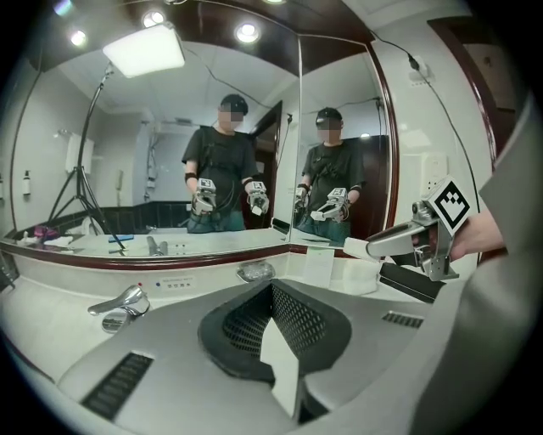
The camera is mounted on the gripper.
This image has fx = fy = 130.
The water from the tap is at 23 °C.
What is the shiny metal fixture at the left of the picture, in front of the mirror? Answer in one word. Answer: Faucet
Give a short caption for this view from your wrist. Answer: Gripper camera view of a bathroom counter
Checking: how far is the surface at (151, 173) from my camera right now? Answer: Approx. 158 cm
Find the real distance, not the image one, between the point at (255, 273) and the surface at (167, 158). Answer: Approx. 245 cm
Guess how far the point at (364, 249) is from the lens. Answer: Approx. 19 cm
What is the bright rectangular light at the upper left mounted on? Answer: A black tripod stand
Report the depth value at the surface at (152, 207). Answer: Approx. 175 cm
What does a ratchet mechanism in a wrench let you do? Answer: Turn a fastener without repositioning the wrench
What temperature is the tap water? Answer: 23 °C
